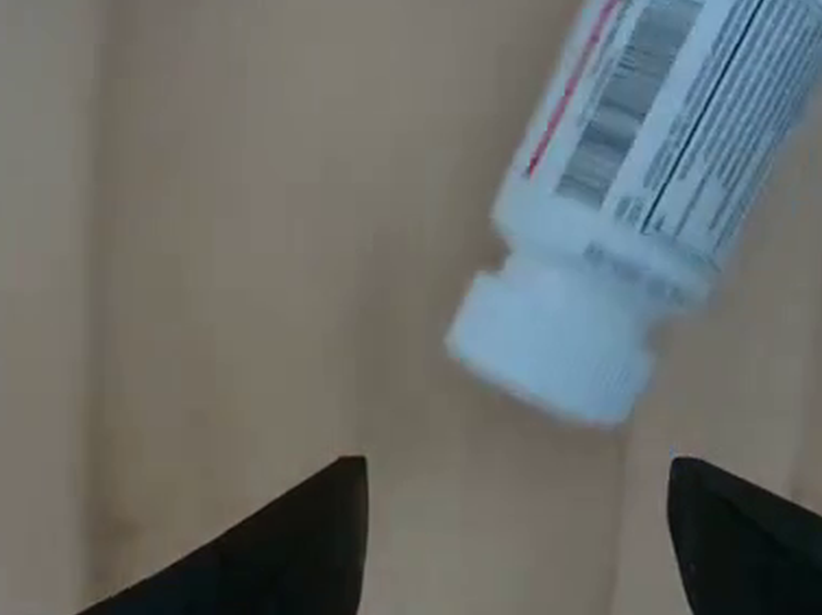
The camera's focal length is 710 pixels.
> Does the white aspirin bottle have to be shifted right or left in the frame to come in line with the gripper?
left
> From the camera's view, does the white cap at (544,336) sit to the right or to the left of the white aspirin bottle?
left
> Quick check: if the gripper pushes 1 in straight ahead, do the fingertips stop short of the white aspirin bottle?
Yep.
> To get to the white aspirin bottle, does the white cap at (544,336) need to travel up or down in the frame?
up
